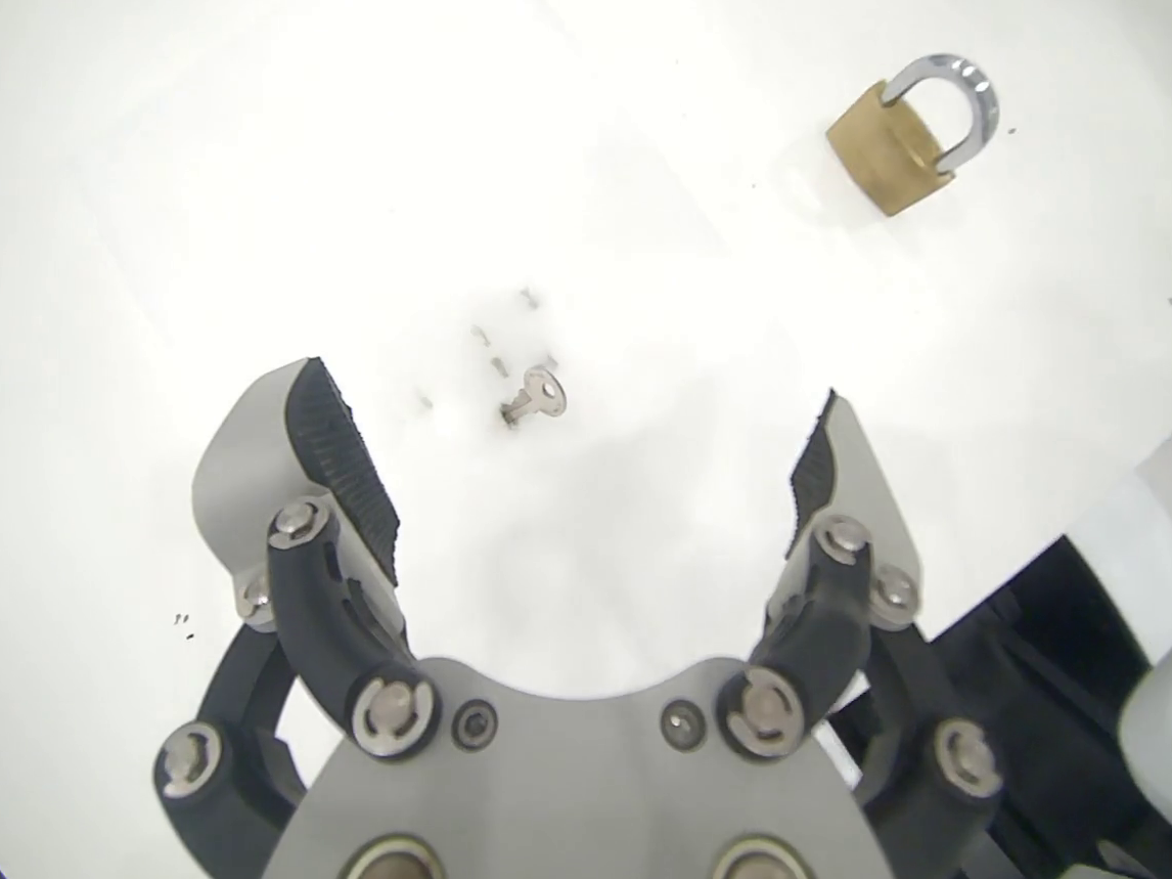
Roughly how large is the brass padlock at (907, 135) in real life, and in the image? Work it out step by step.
Physical size ≈ 6.0 cm
Opposite edges: (849, 174), (989, 81)
Size in pixels = √((989 − 849)² + (174 − 81)²) = 168 px
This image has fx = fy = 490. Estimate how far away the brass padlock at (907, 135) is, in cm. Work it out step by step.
Distance = focal length × physical size ÷ size in pixels = 490 × 6.0 ÷ 168 = 17.5 cm
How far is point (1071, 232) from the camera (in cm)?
21.0
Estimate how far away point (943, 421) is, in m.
0.203
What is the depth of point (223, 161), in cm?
18.8
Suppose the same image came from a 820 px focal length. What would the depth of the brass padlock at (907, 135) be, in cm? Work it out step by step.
Distance = focal length × physical size ÷ size in pixels = 820 × 6.0 ÷ 168 = 29.3 cm
